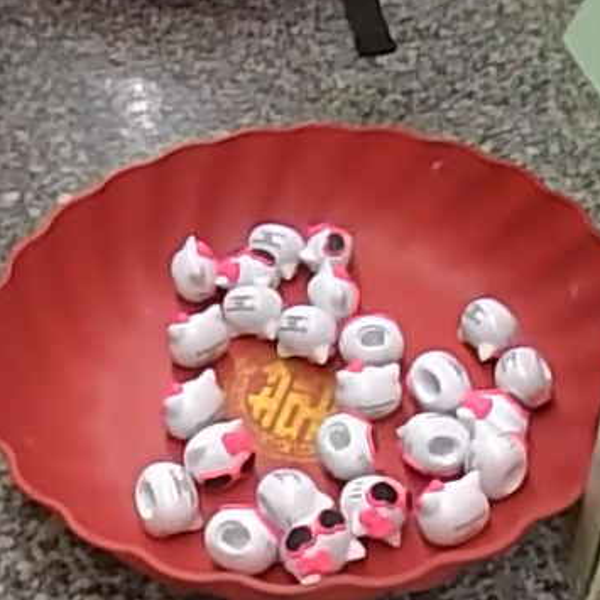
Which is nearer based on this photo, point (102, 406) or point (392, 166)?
point (102, 406)

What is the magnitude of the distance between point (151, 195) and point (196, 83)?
175 mm

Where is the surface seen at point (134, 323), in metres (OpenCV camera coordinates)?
(-0.072, 0.010, 0.471)

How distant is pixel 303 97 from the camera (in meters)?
0.623

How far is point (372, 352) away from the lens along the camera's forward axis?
43.2 cm

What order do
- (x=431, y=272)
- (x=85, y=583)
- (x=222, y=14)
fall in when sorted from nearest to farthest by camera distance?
(x=85, y=583) → (x=431, y=272) → (x=222, y=14)

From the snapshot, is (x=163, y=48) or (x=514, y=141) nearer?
(x=514, y=141)

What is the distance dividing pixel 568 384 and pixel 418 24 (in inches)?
12.61

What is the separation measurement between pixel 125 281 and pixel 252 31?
0.863 ft

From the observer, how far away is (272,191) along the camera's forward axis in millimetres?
501

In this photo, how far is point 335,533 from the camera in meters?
0.360

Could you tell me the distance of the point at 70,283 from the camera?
18.05 inches

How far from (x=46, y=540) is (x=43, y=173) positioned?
24.8 centimetres

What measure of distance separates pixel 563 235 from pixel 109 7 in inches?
15.69

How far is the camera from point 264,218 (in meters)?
0.498

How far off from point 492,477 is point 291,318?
11.1 centimetres

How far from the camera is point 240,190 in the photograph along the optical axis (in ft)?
1.628

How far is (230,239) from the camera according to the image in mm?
494

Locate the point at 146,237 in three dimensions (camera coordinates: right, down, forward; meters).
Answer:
(-0.068, -0.027, 0.479)

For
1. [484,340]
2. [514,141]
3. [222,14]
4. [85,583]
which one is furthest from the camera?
[222,14]

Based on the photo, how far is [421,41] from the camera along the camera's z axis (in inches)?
25.72

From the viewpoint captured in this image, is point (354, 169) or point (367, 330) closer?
point (367, 330)

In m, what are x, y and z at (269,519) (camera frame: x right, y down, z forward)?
(-0.011, 0.077, 0.374)
